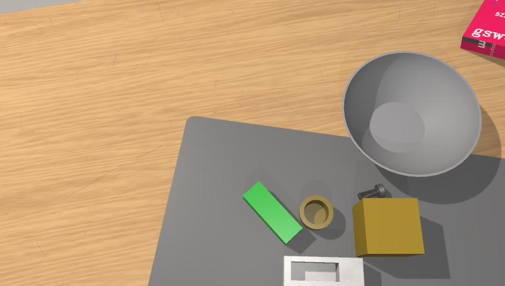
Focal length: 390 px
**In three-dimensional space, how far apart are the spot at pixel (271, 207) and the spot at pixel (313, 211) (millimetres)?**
48

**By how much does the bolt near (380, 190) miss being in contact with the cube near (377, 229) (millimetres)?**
6

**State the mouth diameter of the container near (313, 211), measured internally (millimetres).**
25

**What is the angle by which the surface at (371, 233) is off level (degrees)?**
0

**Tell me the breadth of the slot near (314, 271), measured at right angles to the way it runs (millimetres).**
17

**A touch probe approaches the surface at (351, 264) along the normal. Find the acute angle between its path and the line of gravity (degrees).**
0

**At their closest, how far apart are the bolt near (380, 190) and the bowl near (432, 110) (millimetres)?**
22

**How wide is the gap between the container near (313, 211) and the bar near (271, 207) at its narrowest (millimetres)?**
4

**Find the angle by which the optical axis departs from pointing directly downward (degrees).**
19

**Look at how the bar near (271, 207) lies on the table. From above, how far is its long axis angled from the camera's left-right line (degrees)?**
48

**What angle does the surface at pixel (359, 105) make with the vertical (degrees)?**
44

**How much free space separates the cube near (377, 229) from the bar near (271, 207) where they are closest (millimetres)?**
56

